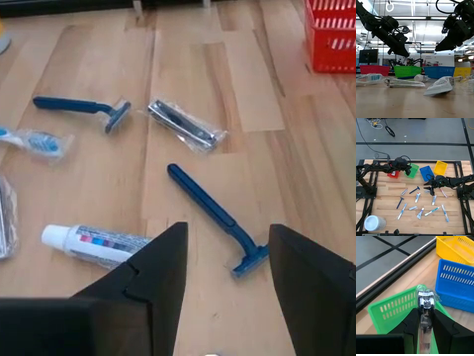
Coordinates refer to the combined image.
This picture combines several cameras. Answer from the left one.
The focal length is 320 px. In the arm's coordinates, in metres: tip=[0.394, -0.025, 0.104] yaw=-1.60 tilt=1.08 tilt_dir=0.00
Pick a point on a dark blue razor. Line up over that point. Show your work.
Dark blue razor: pixel (217, 215)
Where the gripper would land: (232, 333)
Offset right in the image ~ -0.006 m
Offset up in the image ~ 0.079 m
Image right, in the arm's axes = (cos(yaw), sin(yaw)) = (cos(-1.60), sin(-1.60)) = (-0.029, -1.000)
Image up, in the arm's axes = (-sin(yaw), cos(yaw)) = (1.000, -0.029)
Move = offset right * image right + offset up * image up = -0.006 * (-0.029, -1.000) + 0.079 * (1.000, -0.029) = (0.079, 0.004) m
Target = tip + move = (0.394, -0.025) + (0.079, 0.004) = (0.473, -0.021) m
Distance to move = sqrt(0.079**2 + 0.004**2) = 0.079 m
Lined up already (within 0.02 m)? 0.079 >= 0.02, so no
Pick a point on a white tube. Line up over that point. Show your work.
White tube: pixel (93, 240)
Where the gripper would land: (232, 333)
Offset right in the image ~ -0.091 m
Offset up in the image ~ 0.053 m
Image right, in the arm's axes = (cos(yaw), sin(yaw)) = (cos(-1.60), sin(-1.60)) = (-0.029, -1.000)
Image up, in the arm's axes = (-sin(yaw), cos(yaw)) = (1.000, -0.029)
Move = offset right * image right + offset up * image up = -0.091 * (-0.029, -1.000) + 0.053 * (1.000, -0.029) = (0.056, 0.089) m
Target = tip + move = (0.394, -0.025) + (0.056, 0.089) = (0.450, 0.064) m
Distance to move = sqrt(0.056**2 + 0.089**2) = 0.105 m
Lined up already (within 0.02 m)? 0.105 >= 0.02, so no
